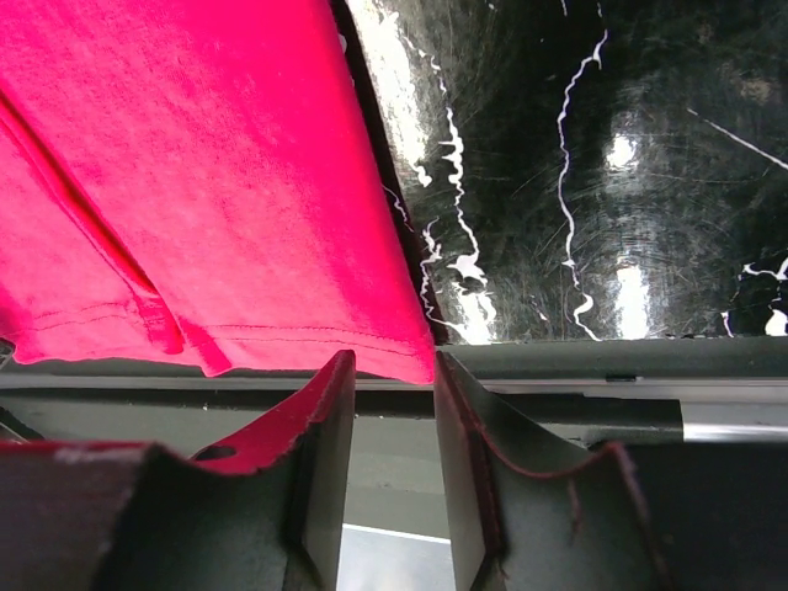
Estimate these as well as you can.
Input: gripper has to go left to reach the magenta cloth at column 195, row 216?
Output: Yep
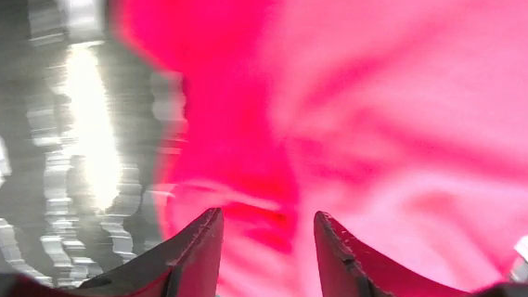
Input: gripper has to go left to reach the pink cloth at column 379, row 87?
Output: Nope
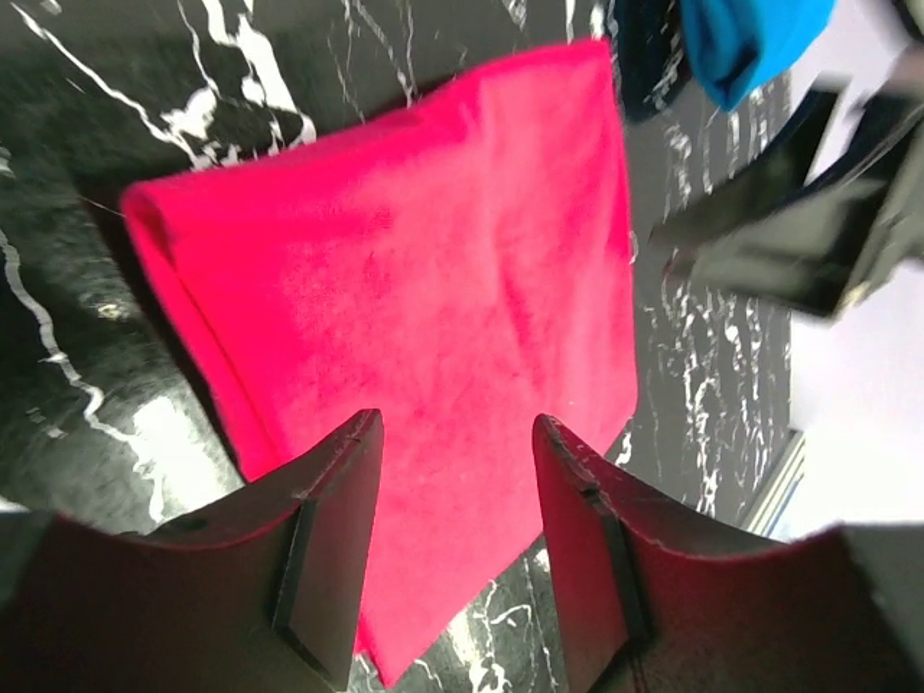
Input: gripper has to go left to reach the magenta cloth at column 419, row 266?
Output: Yep
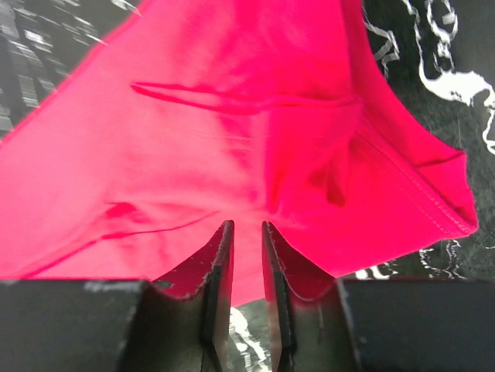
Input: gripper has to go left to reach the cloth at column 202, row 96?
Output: Yep
